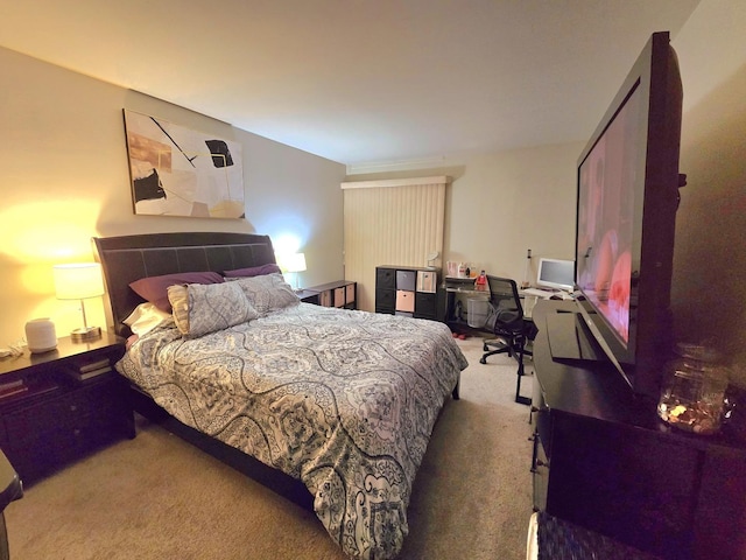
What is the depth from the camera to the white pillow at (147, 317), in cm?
228.5
